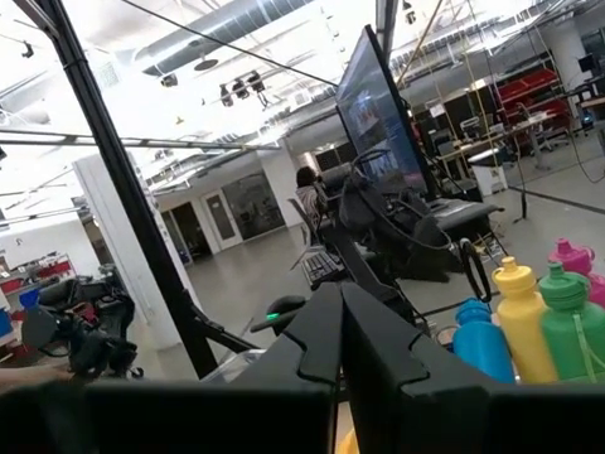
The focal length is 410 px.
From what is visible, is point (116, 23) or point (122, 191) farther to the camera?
point (116, 23)

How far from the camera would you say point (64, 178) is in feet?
16.03

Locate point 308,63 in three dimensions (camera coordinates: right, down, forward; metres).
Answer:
(0.072, -2.110, 5.263)

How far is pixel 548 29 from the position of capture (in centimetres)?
508.3

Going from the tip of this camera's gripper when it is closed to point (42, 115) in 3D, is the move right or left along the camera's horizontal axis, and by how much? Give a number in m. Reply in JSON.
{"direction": "left", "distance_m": 2.425}

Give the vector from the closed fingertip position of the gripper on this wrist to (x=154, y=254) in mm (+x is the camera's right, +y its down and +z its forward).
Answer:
(-291, 33, 659)

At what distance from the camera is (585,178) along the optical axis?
4979 millimetres

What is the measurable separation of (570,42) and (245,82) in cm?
415.1

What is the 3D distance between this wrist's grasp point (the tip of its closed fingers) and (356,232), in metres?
0.53

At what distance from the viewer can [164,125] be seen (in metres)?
5.14

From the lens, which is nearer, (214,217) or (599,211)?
(599,211)

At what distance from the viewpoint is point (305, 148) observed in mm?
5646

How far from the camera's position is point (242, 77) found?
17.495ft

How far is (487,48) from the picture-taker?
5138mm

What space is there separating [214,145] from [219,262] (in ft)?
5.20

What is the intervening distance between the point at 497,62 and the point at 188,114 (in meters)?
4.07

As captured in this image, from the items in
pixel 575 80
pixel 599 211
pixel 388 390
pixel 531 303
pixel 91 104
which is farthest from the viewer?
pixel 575 80

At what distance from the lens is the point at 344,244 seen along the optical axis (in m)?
0.85

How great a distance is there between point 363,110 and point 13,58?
3466 millimetres

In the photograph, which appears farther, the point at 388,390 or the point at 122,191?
the point at 122,191

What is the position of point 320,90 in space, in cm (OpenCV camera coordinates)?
(24.5, -184.2, 549.0)

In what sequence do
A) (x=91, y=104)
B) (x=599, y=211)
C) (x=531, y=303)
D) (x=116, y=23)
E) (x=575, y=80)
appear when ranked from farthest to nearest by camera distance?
(x=575, y=80) → (x=599, y=211) → (x=116, y=23) → (x=91, y=104) → (x=531, y=303)

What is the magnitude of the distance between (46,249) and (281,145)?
3.30 m

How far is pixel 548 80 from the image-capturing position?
5.41m

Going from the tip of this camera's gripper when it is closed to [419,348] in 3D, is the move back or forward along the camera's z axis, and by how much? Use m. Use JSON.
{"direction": "back", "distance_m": 0.041}

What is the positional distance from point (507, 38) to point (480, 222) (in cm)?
505.0

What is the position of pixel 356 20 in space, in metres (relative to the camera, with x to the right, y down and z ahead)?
(0.627, -2.413, 4.758)
